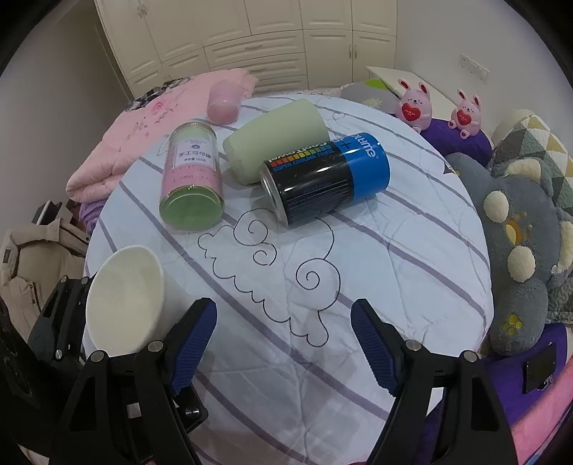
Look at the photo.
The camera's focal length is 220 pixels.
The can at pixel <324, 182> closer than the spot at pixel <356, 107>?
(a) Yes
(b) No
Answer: (a)
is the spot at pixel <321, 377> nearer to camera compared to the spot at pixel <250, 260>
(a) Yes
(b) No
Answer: (a)
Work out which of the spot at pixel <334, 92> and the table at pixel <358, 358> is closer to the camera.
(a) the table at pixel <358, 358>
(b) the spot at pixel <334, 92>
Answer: (a)
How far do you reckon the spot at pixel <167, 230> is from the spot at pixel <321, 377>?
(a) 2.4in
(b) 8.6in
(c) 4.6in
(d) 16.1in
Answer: (b)
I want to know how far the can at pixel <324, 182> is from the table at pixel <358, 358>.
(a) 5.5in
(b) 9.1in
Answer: (a)
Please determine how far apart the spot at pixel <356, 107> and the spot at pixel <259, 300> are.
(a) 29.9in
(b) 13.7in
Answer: (b)
